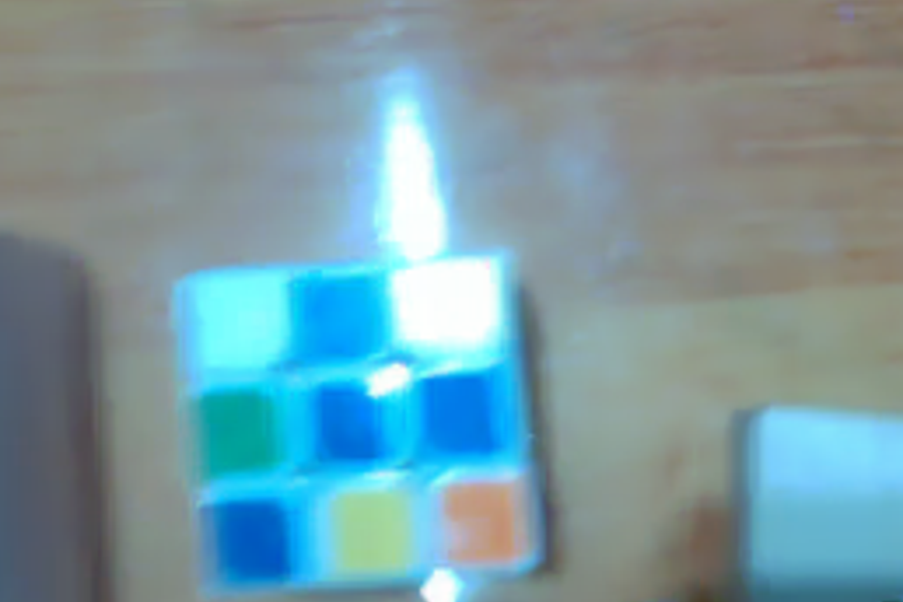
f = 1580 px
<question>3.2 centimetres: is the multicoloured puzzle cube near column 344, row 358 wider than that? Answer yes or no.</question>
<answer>Yes</answer>
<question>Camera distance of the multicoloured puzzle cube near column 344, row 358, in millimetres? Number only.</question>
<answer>267</answer>
